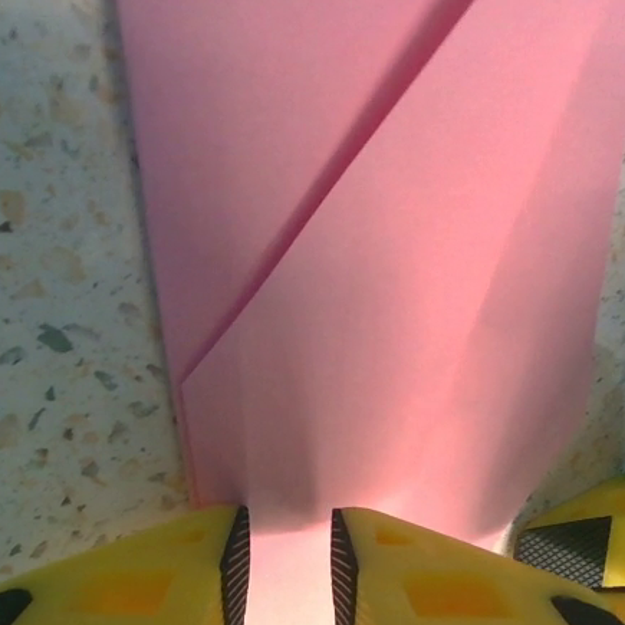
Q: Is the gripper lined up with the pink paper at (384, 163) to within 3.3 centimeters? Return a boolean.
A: False
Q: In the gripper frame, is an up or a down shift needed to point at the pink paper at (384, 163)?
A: Up
